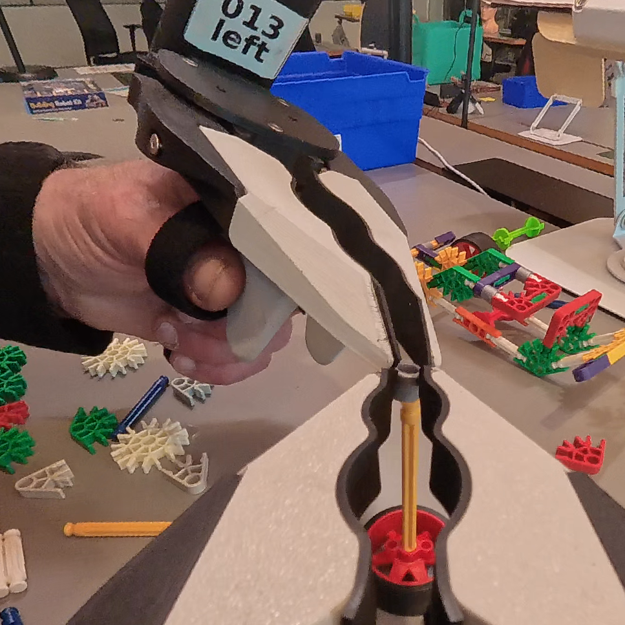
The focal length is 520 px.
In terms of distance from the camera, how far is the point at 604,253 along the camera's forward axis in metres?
0.45

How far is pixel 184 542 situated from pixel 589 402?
0.28 m

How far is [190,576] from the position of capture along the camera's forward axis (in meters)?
0.07

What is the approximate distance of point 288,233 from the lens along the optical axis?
15.9cm

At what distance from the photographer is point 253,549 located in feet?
0.25

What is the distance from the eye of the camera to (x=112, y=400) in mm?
334

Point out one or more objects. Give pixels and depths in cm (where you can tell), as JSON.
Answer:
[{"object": "partly built colourful model", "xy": [516, 306], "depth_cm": 31.4}, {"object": "small wheel", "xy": [406, 561], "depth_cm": 16.6}, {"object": "yellow rod", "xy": [411, 467], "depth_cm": 15.2}, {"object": "small grey sleeve", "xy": [408, 386]}]

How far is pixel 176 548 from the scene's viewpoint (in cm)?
7.8

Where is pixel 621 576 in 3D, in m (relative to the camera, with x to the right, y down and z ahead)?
(0.044, 0.037, 0.062)

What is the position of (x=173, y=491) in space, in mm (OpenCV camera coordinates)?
(-67, 91, 262)

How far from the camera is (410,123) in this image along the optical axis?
0.70 m

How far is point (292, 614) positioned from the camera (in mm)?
64
